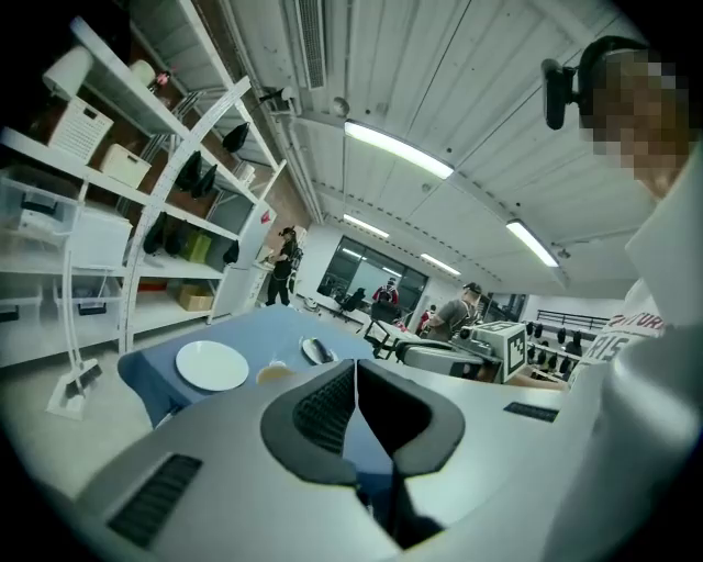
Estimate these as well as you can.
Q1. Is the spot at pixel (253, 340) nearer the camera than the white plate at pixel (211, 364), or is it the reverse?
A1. white plate at pixel (211, 364)

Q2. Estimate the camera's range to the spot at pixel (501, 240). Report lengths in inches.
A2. 94.0

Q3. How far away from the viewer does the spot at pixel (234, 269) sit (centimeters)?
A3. 165.5

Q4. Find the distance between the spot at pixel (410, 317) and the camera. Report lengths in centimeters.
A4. 517.7

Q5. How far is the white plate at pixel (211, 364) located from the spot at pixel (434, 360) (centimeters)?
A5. 41.4

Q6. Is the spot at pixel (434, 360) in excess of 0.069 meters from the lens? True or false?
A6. True.

